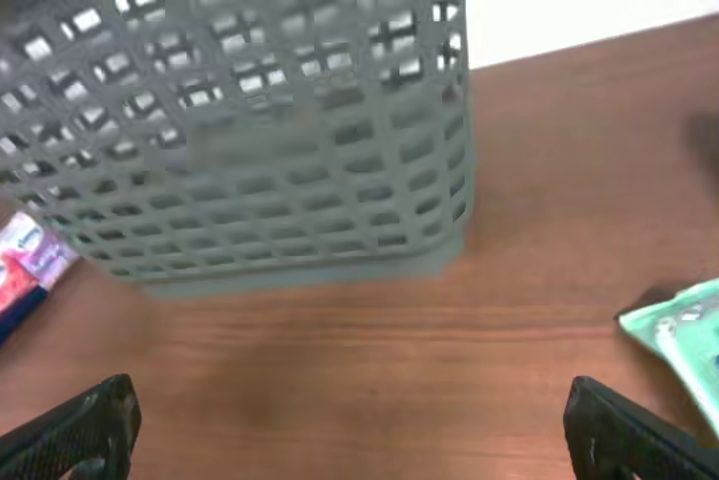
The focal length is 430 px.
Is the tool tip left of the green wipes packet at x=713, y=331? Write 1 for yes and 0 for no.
1

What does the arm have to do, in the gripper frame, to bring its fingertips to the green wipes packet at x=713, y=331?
right: 17.2 cm, down: 5.4 cm and forward: 9.8 cm

